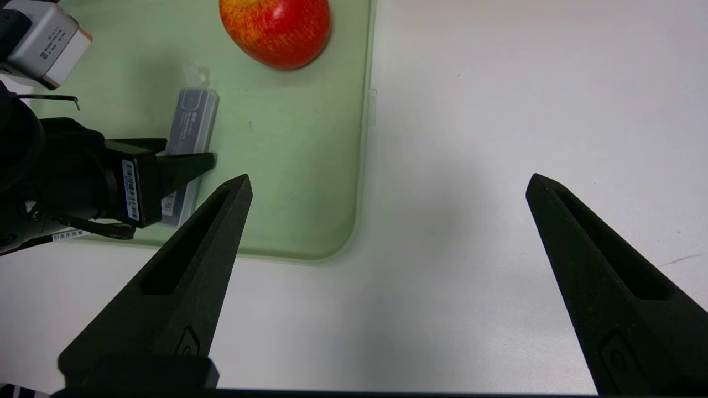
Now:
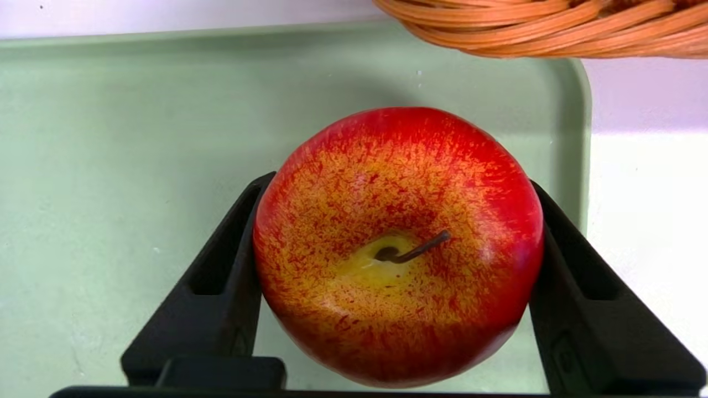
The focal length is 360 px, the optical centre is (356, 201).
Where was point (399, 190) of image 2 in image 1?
out of view
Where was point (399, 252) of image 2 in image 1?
out of view
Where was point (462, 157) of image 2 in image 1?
out of view
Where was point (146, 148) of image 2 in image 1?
[201, 22]
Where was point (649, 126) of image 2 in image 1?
out of view
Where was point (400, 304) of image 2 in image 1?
out of view
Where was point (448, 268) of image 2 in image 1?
out of view
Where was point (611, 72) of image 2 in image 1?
out of view
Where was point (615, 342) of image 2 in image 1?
on the gripper
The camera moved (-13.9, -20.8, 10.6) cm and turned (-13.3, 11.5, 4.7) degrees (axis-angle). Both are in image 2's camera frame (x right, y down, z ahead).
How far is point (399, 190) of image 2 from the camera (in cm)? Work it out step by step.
Same point in image 1: out of view, so can't triangulate
Depth ≈ 7.5 cm
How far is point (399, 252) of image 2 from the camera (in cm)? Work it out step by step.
Same point in image 1: out of view, so can't triangulate
Depth ≈ 8.0 cm
